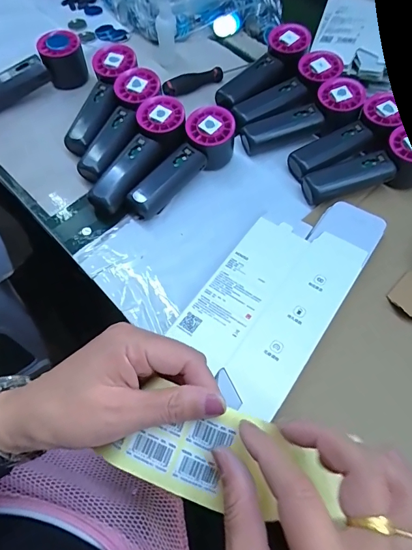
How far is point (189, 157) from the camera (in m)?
0.42
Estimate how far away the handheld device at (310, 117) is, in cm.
49.0
